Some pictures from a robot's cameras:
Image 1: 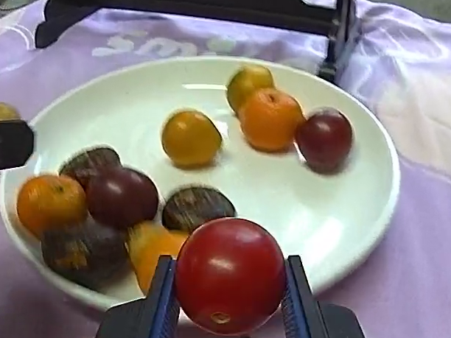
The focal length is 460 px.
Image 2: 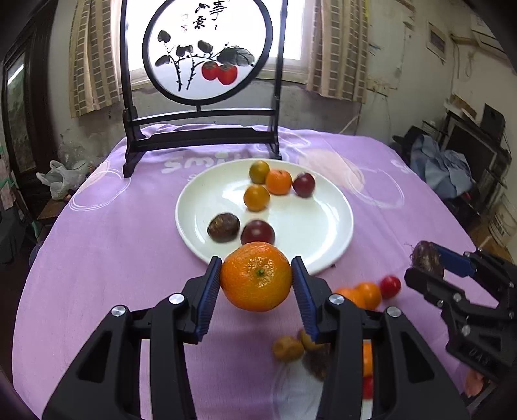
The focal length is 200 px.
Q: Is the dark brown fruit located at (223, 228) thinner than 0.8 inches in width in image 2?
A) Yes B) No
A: B) No
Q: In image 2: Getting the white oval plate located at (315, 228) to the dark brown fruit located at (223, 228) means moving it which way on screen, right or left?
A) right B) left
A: B) left
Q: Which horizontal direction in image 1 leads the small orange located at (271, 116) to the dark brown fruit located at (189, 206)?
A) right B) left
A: B) left
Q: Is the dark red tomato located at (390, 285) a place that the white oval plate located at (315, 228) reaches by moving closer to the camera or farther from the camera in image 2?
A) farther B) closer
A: B) closer
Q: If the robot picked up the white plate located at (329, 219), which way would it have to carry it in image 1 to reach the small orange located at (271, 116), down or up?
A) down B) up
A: B) up
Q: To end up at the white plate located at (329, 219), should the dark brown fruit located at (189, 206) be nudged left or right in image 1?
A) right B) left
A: A) right
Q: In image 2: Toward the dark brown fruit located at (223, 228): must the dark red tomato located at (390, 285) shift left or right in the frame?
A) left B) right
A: A) left
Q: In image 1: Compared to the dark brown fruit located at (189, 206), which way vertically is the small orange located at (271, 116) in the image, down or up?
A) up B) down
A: A) up
